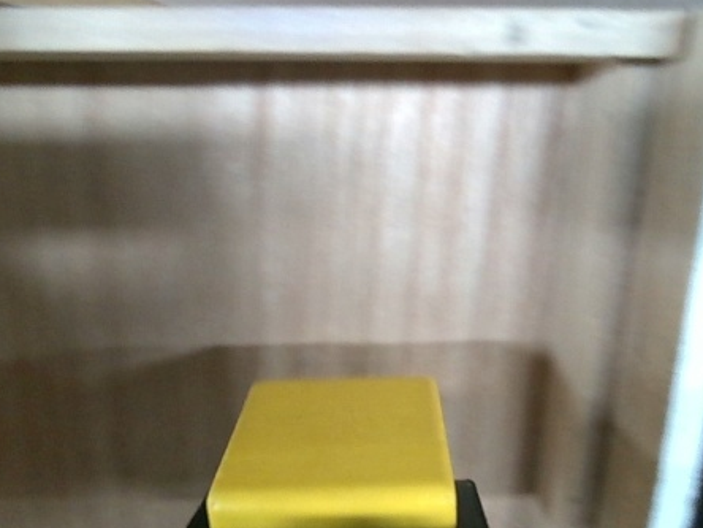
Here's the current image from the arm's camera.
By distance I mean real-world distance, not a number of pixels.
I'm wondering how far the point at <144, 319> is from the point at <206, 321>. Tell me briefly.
Best guess: 17 millimetres.
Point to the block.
<333, 514>
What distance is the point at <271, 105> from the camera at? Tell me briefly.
The camera is 147 millimetres from the point at <271, 105>.
